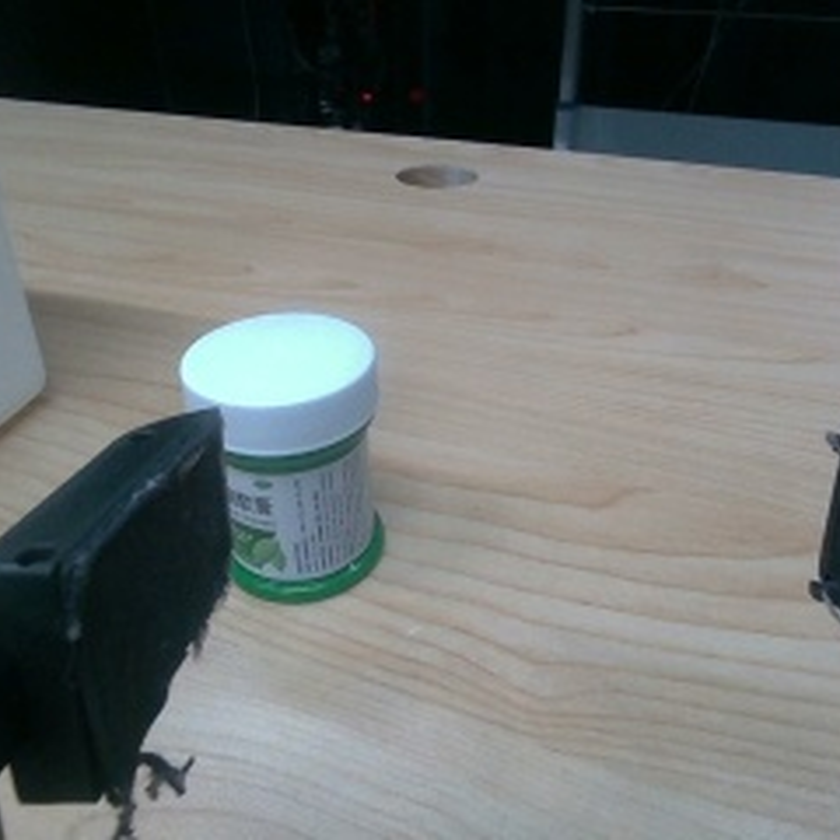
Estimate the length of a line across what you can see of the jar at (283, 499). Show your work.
True size ≈ 6.3 cm
Endpoints: (276, 316), (287, 600)
Size in the image = √((287 − 276)² + (600 − 316)²) = 284 px
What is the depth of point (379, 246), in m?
0.36
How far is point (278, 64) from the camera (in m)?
1.72
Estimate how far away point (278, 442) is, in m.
0.15
